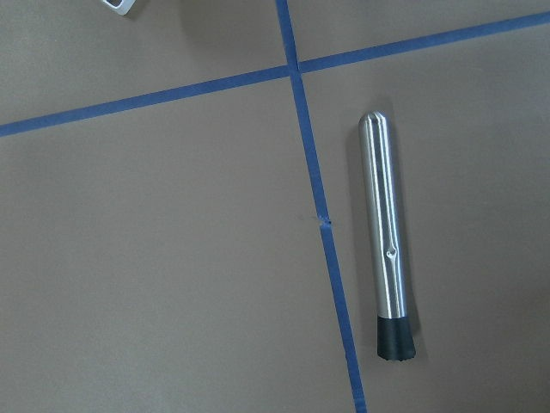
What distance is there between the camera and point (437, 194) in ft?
1.15

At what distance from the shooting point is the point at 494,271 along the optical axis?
1.163 ft

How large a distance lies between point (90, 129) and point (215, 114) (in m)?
0.11

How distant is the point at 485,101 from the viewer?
13.61 inches

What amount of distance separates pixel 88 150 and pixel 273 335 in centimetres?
23.3

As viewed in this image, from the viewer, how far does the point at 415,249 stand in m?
0.35

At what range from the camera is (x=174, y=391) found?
0.36 m

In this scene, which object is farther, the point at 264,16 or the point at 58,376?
the point at 58,376

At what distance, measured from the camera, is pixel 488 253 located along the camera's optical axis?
1.160 feet

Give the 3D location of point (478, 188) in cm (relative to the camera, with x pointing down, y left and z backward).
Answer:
(-1.8, -17.8, -35.0)

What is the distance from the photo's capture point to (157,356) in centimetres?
36.3

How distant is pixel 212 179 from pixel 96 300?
15.2 cm

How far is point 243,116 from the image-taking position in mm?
349

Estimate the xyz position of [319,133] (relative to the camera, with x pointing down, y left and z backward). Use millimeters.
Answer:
(-66, -38, -349)

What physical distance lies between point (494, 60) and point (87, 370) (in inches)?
17.90

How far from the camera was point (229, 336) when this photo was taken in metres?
0.36

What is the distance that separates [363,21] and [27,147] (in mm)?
314

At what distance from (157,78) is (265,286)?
20.6 centimetres

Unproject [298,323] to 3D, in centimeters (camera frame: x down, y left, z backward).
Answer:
(10.3, -2.1, -36.0)
